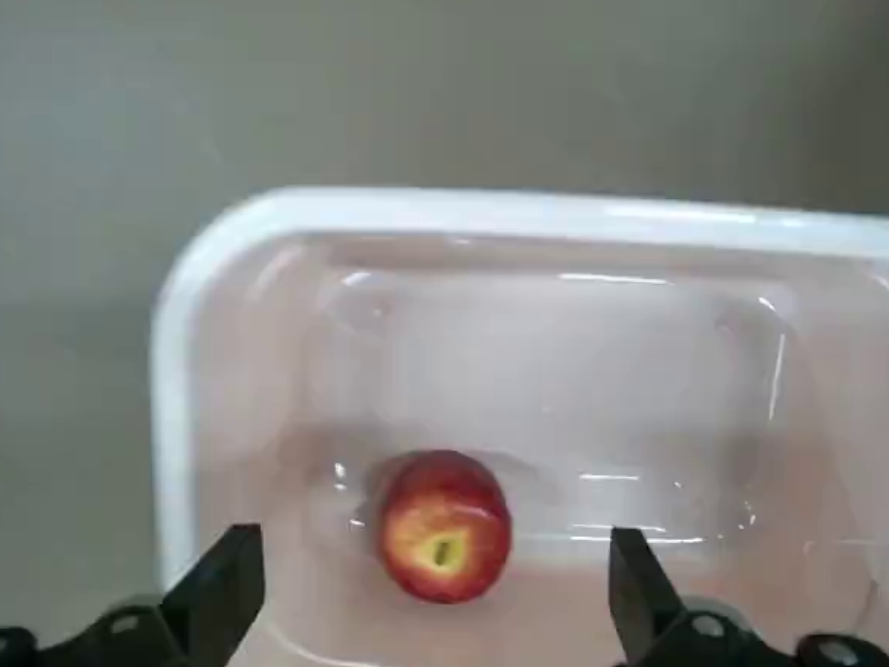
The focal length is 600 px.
Operator: aim check on the apple, tolerance 4.3 centimeters
Robot: nope
Operator: After going 30 centimeters forward, am I still short of the apple?
Robot: nope
